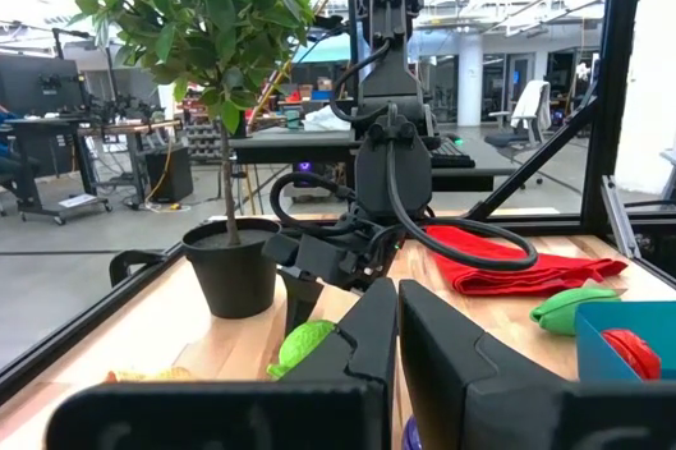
(1) State the lateral offset of the plant pot seen at (234, 270) with respect to the gripper tips. Tell me briefly.
Solution: 15.8cm to the left.
(2) Compute the depth of the plant pot seen at (234, 270) in camera coordinates. Tell me briefly.
Solution: Roughly 48.6cm from the viewpoint.
